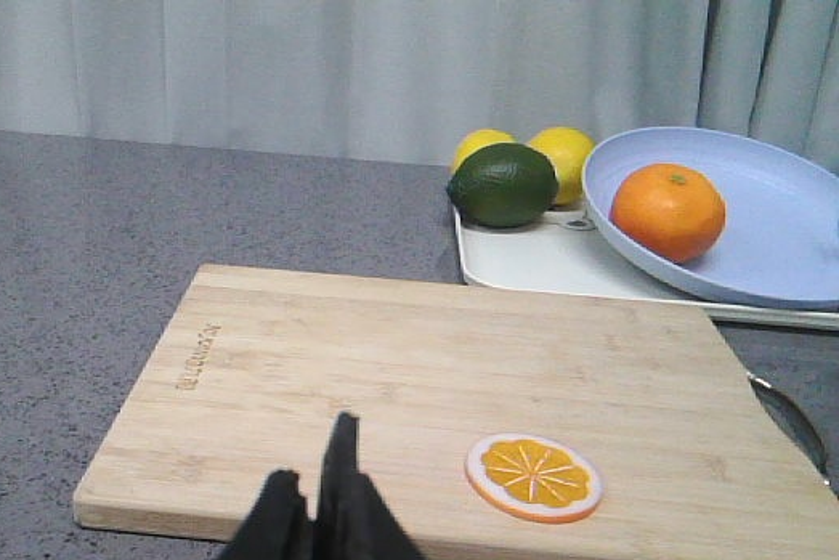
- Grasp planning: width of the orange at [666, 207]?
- About 7.7cm.
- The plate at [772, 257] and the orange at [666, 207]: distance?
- About 13.7cm.
